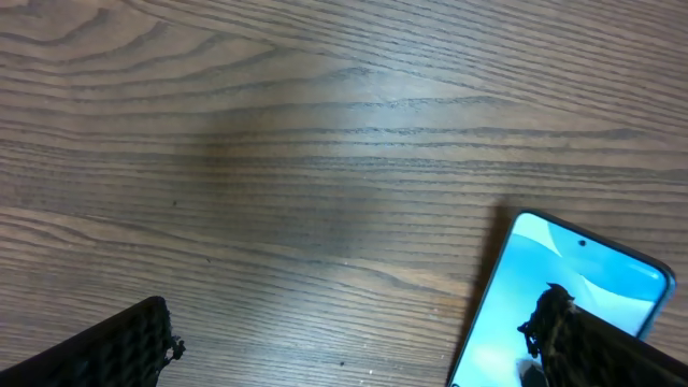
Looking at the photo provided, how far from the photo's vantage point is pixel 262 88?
204 millimetres

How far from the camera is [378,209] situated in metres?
0.226

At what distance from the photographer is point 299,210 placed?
222mm

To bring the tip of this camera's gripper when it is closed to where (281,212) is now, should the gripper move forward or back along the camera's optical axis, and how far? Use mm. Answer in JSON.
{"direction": "forward", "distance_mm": 126}

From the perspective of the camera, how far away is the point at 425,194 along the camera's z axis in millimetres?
226

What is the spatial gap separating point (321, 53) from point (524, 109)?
0.130 meters

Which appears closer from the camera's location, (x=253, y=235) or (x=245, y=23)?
(x=245, y=23)

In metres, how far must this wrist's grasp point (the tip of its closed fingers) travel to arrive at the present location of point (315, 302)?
0.148

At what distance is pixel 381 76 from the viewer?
0.208 meters

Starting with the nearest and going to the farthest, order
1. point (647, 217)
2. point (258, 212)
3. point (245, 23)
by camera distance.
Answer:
point (245, 23) → point (258, 212) → point (647, 217)

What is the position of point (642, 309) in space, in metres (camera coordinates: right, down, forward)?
(0.174, 0.067, 0.202)

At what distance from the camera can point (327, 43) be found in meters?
0.201

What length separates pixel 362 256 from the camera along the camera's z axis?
23.2 cm

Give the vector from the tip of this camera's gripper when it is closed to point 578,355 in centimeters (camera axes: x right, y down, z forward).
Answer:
(5.2, 0.1, -2.0)

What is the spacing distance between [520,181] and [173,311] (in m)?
0.245

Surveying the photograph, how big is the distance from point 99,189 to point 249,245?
9.5 cm

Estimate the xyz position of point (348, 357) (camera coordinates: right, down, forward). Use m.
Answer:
(0.003, 0.116, 0.249)

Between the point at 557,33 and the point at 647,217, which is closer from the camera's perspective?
the point at 557,33

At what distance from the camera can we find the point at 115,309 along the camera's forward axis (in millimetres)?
227

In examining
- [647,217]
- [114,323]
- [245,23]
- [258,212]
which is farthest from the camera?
[647,217]

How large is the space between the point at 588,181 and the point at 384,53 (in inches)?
6.37

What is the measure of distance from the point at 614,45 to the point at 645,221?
12.4 cm

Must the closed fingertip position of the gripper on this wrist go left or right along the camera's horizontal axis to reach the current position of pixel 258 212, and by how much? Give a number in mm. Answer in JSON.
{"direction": "left", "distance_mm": 53}

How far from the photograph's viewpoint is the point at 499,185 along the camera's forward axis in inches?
9.01

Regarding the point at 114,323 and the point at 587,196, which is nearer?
the point at 114,323

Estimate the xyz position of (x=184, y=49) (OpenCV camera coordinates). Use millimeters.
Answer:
(-90, -82, 196)

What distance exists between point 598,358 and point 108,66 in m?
0.246
